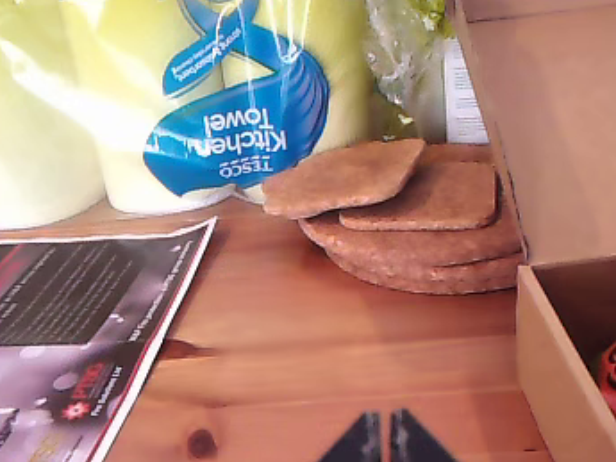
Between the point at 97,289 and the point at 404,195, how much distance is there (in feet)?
0.707

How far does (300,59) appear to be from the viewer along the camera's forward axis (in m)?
0.622

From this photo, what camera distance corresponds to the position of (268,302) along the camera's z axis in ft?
1.610

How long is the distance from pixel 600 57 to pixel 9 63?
40.8 centimetres

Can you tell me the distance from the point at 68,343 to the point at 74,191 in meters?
0.236

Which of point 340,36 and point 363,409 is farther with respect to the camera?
point 340,36

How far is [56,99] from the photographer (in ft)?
2.048

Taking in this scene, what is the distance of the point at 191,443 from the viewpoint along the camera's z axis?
1.212 ft

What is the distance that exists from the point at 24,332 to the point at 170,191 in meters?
0.222

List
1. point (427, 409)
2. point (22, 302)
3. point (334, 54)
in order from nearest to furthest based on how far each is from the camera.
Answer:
1. point (427, 409)
2. point (22, 302)
3. point (334, 54)

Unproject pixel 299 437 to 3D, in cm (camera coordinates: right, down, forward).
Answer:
(-0.4, 9.4, 36.3)

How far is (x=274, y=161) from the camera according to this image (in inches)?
25.97

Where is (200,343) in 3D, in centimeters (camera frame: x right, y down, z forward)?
(-5.9, 6.2, 44.7)

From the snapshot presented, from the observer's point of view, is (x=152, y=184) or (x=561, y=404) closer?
(x=561, y=404)

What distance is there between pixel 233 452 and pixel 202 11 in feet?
1.180

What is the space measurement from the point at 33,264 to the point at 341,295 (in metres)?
0.216

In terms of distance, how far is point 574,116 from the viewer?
1.370ft

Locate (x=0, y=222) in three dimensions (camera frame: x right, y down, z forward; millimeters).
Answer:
(-237, -6, 644)

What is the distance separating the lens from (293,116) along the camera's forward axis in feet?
2.110

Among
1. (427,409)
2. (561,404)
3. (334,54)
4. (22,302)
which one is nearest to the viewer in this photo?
(561,404)

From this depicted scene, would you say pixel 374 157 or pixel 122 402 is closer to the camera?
pixel 122 402

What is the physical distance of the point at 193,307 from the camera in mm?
488

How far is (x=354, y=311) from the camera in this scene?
1.564 feet
